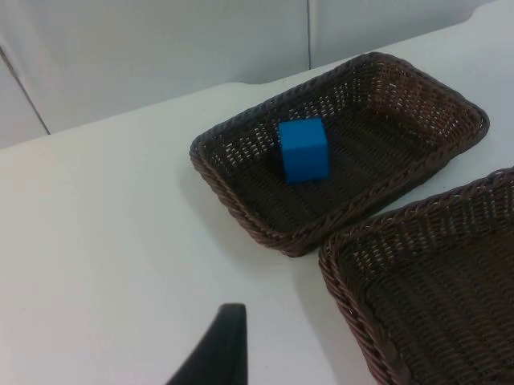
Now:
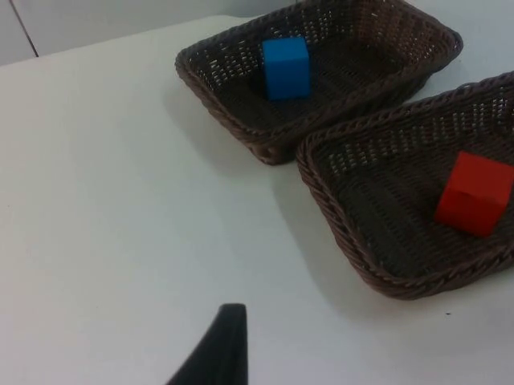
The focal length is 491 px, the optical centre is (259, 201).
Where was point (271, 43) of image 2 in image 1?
[288, 126]
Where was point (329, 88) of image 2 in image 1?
[349, 167]
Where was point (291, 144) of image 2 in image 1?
[314, 241]
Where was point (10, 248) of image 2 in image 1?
[27, 360]
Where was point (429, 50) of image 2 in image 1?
[452, 125]
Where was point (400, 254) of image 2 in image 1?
[436, 368]
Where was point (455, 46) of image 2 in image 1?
[481, 126]
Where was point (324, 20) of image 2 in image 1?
[340, 92]
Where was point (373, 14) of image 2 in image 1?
[391, 84]
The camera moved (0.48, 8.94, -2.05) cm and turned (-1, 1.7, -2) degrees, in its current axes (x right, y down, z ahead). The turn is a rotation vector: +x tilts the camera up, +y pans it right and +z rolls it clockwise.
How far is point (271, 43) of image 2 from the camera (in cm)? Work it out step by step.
Match in image 1: (288, 126)
Lens distortion: small
Corrected for the turn = (288, 126) rotated by (1, -1.7, 2) degrees = (276, 118)
Shift in y = 118 - 43 = 75 px
Pixels from centre = 118 - 201 = -83 px
Depth = (focal length · move down - pixels from centre · move ahead) / shift = (491 · 8.94 - (-83) · (-2.05)) / 75 = (4389.54 - 170.15) / 75 = 4219.39 / 75 = 56.3 cm
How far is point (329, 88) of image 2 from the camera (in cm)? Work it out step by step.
Match in image 1: (349, 167)
Lens distortion: small
Corrected for the turn = (349, 167) rotated by (1, -1.7, 2) degrees = (335, 161)
Shift in y = 161 - 88 = 73 px
Pixels from centre = 161 - 201 = -40 px
Depth = (focal length · move down - pixels from centre · move ahead) / shift = (491 · 8.94 - (-40) · (-2.05)) / 73 = (4389.54 - 82) / 73 = 4307.54 / 73 = 59.0 cm
